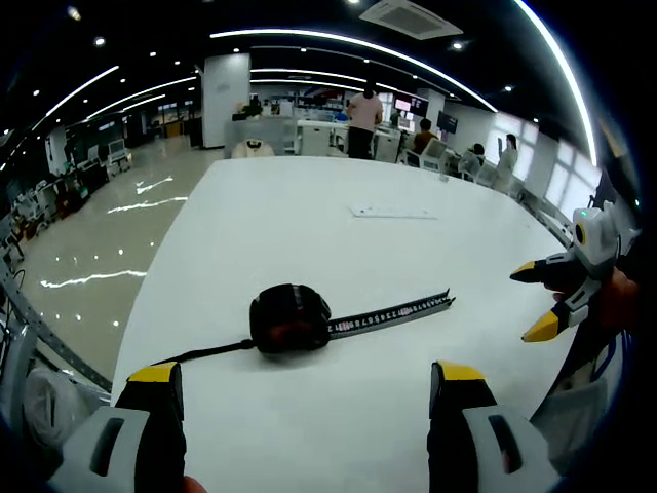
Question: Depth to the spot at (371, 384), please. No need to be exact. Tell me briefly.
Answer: It's roughly 0.22 metres from the lens.

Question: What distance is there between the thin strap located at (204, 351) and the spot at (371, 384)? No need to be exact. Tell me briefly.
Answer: About 0.21 metres, straight-line.

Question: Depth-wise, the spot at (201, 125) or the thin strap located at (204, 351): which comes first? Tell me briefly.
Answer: That's the thin strap located at (204, 351).

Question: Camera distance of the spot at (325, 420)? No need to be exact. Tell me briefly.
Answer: Looks like 0.19 metres.

